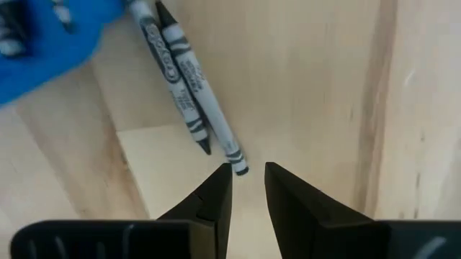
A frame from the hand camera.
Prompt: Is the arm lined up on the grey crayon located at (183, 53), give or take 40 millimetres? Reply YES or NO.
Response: NO

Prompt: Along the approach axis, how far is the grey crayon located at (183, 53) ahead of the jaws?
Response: about 12 millimetres

